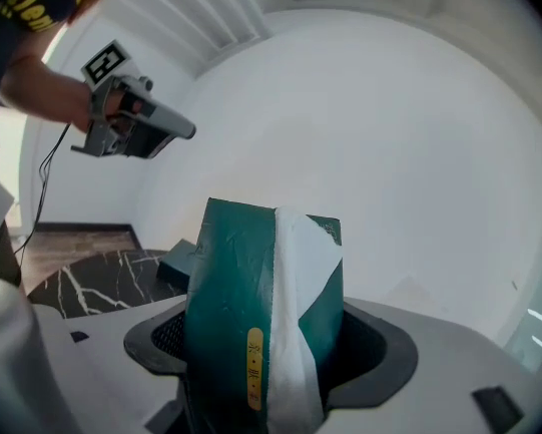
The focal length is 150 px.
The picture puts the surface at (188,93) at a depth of 914 mm.
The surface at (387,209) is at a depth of 444 mm.
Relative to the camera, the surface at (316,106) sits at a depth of 553 mm.
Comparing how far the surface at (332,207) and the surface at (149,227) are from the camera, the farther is the surface at (149,227).
